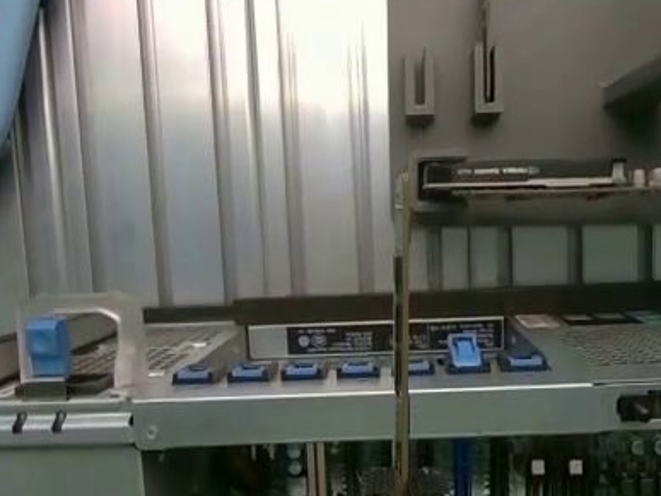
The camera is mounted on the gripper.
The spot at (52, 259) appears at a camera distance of 41 cm.
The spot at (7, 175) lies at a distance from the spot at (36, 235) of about 4 cm.
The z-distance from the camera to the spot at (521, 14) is 37 cm.
